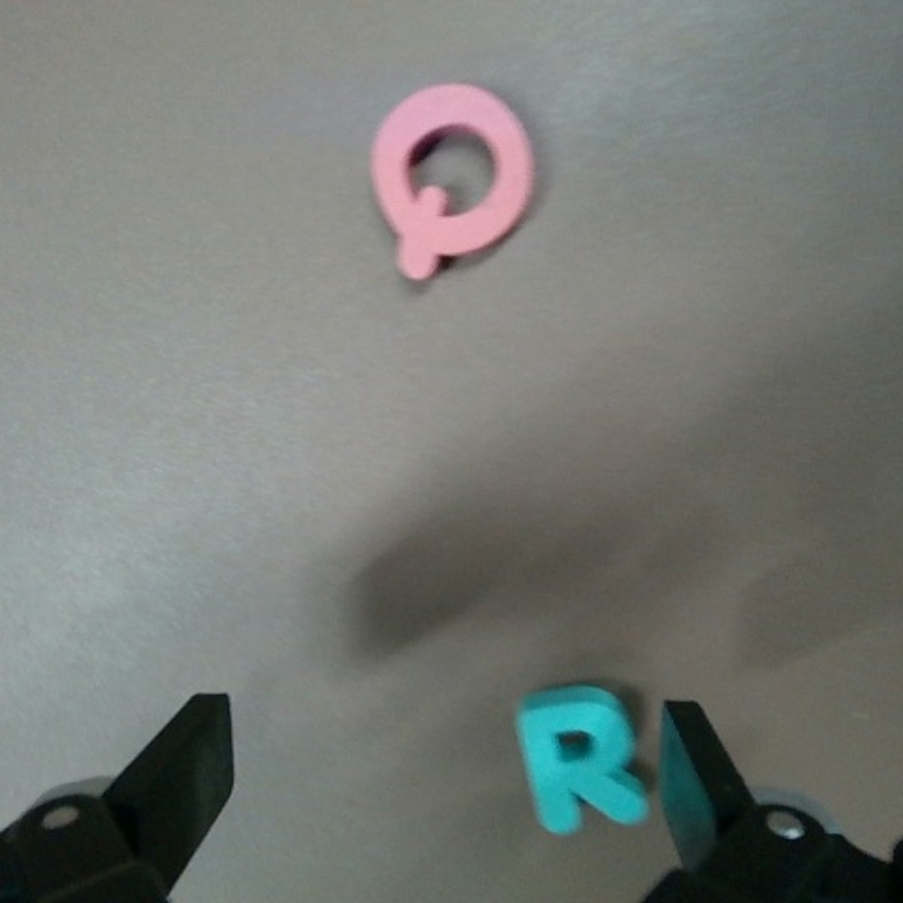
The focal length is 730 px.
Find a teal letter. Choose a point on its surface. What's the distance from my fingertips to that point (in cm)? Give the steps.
Where the fingertips would meet: pixel (447, 735), depth ≈ 16.4 cm
Teal letter: pixel (572, 728), depth ≈ 17.1 cm
Ahead = object depth − fingertip depth = 17.1 − 16.4 = 0.7 cm
Right of the fingertips ≈ 2.9 cm
Down from the fingertips ≈ 0.1 cm
Distance = √(ahead² + right² + down²) = √(0.7² + 2.9² + 0.1²) = 3.0 cm
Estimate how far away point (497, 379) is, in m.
0.160
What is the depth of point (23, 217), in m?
0.160
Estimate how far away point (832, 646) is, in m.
0.167
